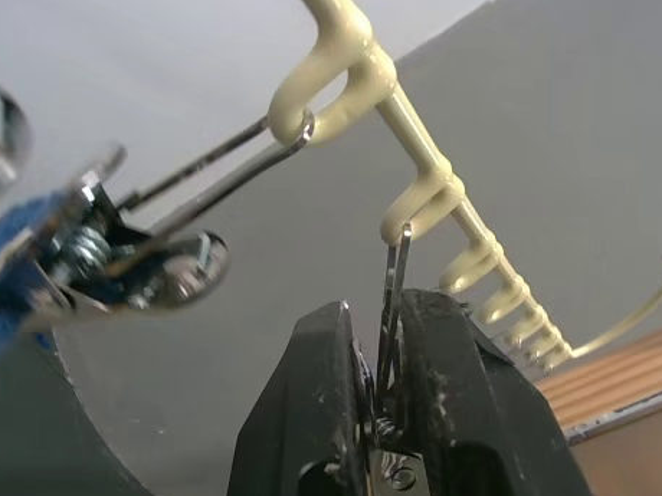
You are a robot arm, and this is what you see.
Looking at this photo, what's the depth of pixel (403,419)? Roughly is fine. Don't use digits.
eighty-three millimetres
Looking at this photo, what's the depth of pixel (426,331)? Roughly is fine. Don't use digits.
eighty millimetres
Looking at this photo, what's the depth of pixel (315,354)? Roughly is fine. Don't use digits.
eighty millimetres
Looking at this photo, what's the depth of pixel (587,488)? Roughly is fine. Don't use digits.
sixty-one millimetres
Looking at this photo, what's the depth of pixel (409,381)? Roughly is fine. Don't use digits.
seventy-six millimetres
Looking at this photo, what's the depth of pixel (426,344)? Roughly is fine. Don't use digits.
seventy-seven millimetres
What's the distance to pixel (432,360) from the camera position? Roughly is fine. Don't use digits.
seventy-three millimetres
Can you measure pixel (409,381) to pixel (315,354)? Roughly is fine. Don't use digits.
fourteen millimetres
